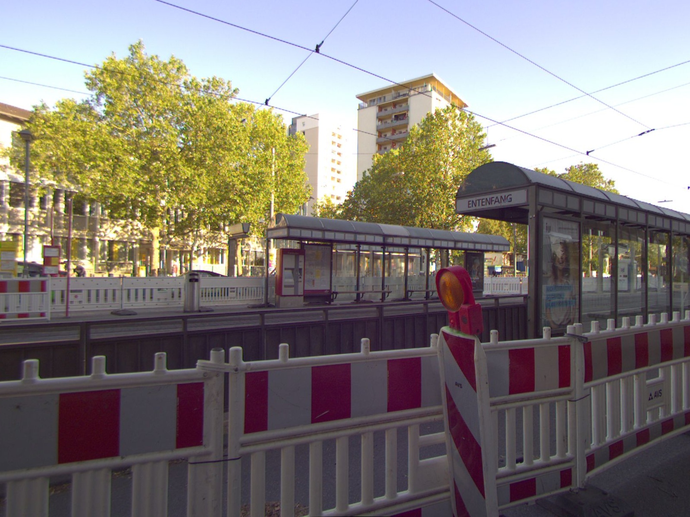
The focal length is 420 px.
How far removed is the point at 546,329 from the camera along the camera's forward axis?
6601 mm

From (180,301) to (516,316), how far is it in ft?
34.5

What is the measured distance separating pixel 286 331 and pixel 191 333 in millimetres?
2049

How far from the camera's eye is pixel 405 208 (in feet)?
163

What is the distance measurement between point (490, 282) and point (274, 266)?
43.2 ft

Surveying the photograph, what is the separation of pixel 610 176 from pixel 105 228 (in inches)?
2740

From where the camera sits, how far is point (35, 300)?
37.7 ft

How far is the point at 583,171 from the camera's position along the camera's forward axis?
6563 cm

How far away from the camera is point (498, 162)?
6981 millimetres

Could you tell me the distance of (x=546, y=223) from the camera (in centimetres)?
665

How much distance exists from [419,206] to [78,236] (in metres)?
31.2

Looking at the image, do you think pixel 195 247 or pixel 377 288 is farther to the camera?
pixel 195 247

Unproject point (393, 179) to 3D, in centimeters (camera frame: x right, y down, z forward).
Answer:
(629, -991, 5490)

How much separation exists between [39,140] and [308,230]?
21679mm

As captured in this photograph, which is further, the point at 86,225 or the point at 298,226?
the point at 86,225

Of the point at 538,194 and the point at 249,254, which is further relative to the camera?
the point at 249,254

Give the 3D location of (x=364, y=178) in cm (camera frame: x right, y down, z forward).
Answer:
(264, -1027, 5648)

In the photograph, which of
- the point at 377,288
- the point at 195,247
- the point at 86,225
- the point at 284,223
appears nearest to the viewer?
the point at 284,223

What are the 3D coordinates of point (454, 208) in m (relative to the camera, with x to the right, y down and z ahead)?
(2.02, -0.88, 7.74)

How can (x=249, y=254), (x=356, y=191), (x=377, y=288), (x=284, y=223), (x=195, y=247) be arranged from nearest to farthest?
(x=284, y=223), (x=377, y=288), (x=195, y=247), (x=356, y=191), (x=249, y=254)

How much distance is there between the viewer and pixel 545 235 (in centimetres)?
669

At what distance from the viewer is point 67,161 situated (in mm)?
26818

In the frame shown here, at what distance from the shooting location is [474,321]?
18.9ft
